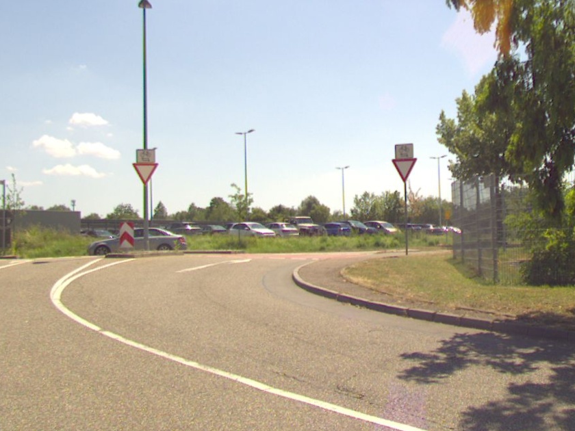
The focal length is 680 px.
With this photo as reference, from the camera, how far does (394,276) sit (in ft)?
45.4

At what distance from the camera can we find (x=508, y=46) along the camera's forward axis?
9126 mm

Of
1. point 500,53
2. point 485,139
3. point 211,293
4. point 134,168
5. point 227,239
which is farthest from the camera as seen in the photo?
point 227,239

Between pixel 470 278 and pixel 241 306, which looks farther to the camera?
pixel 470 278

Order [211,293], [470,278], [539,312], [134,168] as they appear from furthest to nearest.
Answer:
[134,168]
[470,278]
[211,293]
[539,312]

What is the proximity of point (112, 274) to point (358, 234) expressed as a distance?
117 ft

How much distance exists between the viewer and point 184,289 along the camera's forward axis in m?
13.4

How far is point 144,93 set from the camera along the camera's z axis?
2291 cm

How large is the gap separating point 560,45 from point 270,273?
1033 cm

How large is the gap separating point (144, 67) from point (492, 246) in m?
14.1

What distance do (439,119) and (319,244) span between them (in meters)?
16.7

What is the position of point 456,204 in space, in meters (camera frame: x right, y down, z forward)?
(4.57, -0.29, 17.93)

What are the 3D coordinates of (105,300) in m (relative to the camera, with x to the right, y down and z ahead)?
(-2.92, 1.35, 11.58)

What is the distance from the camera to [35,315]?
1011 centimetres

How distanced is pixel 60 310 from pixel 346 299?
431 cm

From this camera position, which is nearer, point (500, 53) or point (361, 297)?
point (500, 53)

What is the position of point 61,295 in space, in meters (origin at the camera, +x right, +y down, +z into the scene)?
(-3.96, 1.36, 12.64)

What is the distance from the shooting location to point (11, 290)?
1345 cm

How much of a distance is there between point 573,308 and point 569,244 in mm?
3109

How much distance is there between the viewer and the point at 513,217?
41.9 feet

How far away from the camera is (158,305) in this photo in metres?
11.1

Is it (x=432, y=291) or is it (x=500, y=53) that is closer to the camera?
(x=500, y=53)

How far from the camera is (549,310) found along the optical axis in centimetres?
859
